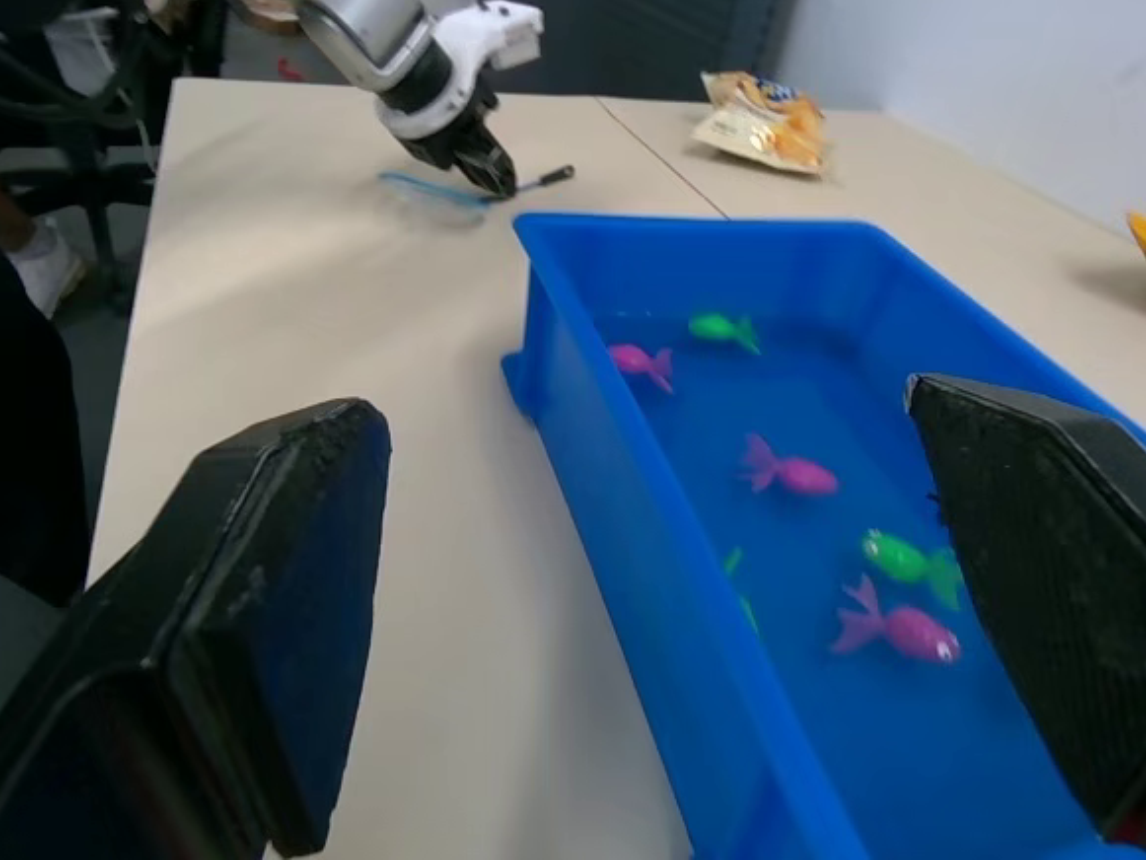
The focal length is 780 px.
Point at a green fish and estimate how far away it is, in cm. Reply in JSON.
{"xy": [705, 326], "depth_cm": 37.8}
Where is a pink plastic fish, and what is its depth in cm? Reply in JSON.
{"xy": [801, 476], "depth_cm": 31.8}
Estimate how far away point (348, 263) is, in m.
0.436
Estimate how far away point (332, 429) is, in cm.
8.1
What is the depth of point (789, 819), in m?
0.152
